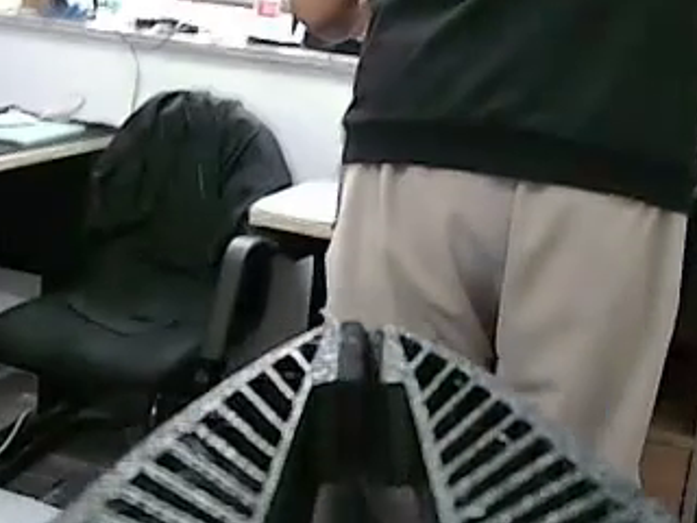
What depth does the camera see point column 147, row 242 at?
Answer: approx. 2.15 m
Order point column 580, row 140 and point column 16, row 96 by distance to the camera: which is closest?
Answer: point column 580, row 140
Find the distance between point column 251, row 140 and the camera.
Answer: approx. 2.08 m
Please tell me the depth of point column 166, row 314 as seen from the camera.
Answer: approx. 2.01 m
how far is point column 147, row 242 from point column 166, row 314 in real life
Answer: approx. 0.21 m
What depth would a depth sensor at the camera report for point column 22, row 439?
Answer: approx. 2.16 m
